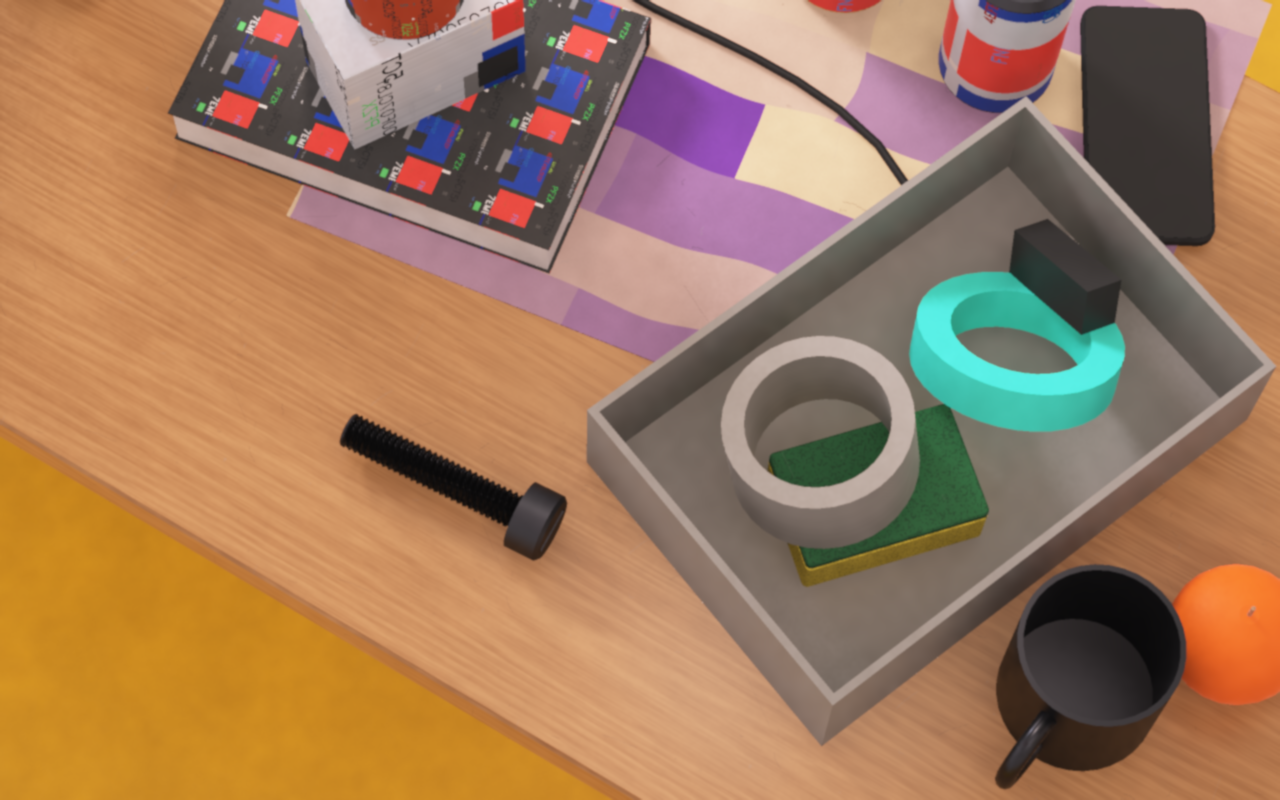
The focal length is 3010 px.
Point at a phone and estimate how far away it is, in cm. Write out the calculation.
Position in the image: (1150, 115)
Edges: (1083, 128), (1210, 122)
Apparent size = sqrt((1210 - 1083)^2 + (128 - 122)^2) = 127 px
Real size: about 7.2 cm
Distance = focal length * real size / apparent size = 3010 * 7.2 / 127 = 170.6 cm
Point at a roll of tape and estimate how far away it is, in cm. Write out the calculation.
Position in the image: (1001, 386)
Edges: (918, 310), (1109, 403)
Apparent size = sqrt((1109 - 918)^2 + (403 - 310)^2) = 212 px
Real size: about 11.2 cm
Distance = focal length * real size / apparent size = 3010 * 11.2 / 212 = 159.0 cm
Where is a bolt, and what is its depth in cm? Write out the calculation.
Position in the image: (464, 486)
Edges: (343, 429), (556, 531)
Apparent size = sqrt((556 - 343)^2 + (531 - 429)^2) = 236 px
Real size: about 12.7 cm
Distance = focal length * real size / apparent size = 3010 * 12.7 / 236 = 162.0 cm
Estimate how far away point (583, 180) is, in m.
1.68
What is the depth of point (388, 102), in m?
1.63
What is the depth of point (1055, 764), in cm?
156.0
